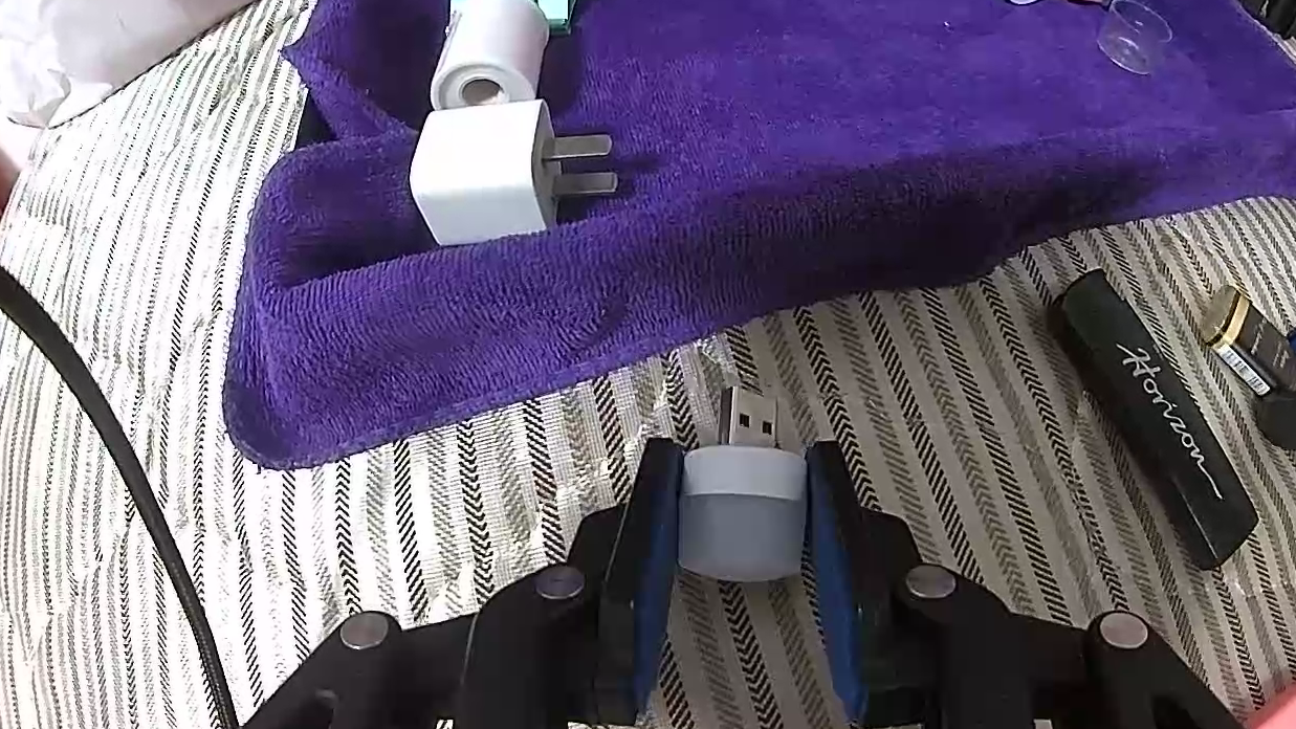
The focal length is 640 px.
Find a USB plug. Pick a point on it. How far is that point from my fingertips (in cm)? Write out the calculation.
Where the fingertips would meet: at (739, 463), depth ≈ 13.1 cm
USB plug: at (742, 492), depth ≈ 10.4 cm
Forward = object depth - fingertip depth = 10.4 - 13.1 = -2.7 cm
Right of the fingertips ≈ 0.1 cm
Down from the fingertips ≈ -0.2 cm
Distance = √(forward² + right² + down²) = √((-2.7)² + 0.1² + (-0.2)²) = 2.7 cm
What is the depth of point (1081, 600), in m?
0.11
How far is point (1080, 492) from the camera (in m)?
0.13
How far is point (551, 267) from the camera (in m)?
0.11
